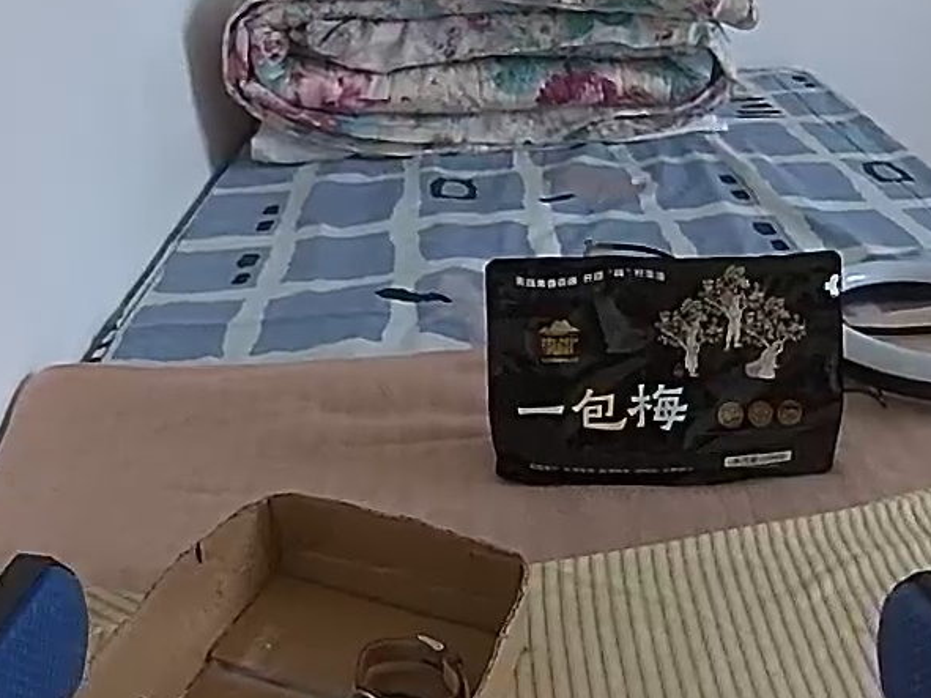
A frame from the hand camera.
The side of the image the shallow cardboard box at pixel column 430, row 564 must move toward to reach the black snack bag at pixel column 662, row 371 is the right.
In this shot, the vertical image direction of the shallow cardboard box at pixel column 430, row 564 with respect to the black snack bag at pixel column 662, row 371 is down.
